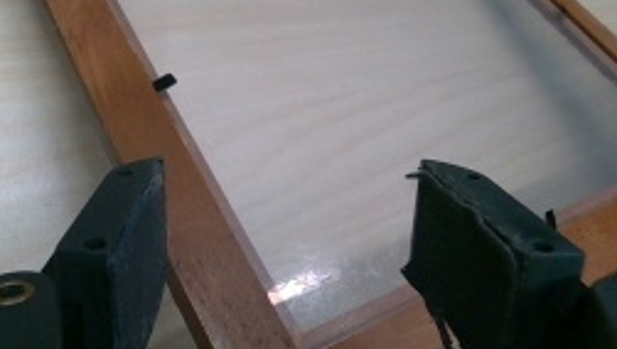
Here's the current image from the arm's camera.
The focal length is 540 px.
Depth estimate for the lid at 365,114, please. About 0.221 metres.
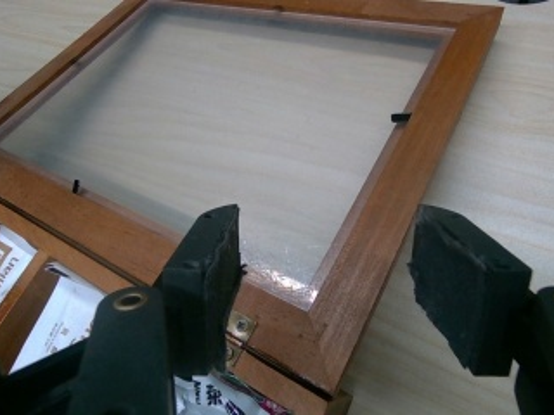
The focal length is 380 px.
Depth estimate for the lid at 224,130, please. About 0.225 metres.
